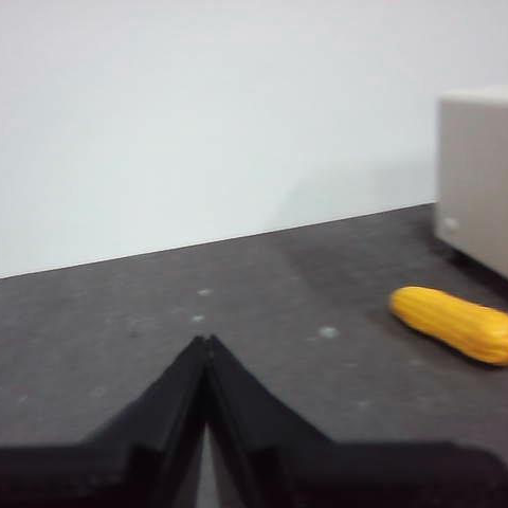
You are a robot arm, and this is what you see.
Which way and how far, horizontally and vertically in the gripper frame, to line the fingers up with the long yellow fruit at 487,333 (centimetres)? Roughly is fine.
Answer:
23 centimetres to the right and 13 centimetres down
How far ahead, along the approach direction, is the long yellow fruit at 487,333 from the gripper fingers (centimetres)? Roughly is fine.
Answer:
about 24 centimetres
